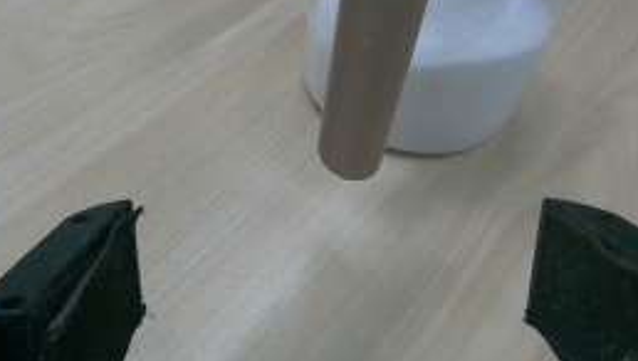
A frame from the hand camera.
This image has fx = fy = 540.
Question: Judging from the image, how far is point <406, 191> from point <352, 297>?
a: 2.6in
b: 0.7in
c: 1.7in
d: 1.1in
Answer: c

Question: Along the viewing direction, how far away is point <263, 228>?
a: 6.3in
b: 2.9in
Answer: a

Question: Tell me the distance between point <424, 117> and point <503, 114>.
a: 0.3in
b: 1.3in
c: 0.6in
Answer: b

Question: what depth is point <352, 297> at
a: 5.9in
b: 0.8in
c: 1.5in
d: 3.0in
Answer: a

